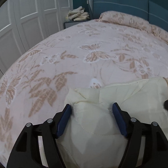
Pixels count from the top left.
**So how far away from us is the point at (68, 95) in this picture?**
The point at (68, 95) is at a depth of 0.14 metres.

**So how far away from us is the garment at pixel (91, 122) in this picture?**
The garment at pixel (91, 122) is at a depth of 0.11 metres.

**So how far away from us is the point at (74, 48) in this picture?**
The point at (74, 48) is at a depth of 0.26 metres.

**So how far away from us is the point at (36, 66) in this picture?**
The point at (36, 66) is at a depth of 0.22 metres.

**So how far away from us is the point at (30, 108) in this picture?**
The point at (30, 108) is at a depth of 0.13 metres.

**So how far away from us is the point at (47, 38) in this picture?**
The point at (47, 38) is at a depth of 0.39 metres.

